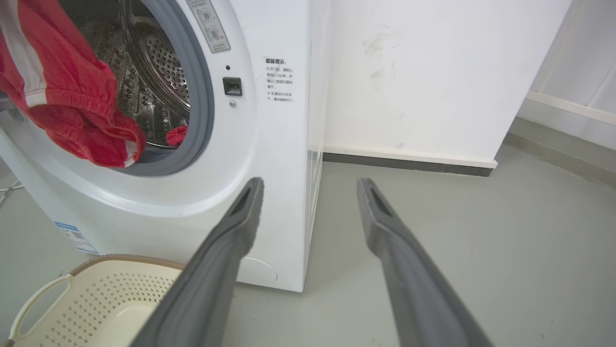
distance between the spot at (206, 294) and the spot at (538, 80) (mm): 1536
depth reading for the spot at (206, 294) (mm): 61
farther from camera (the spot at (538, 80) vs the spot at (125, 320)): spot at (538, 80)
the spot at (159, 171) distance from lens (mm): 403
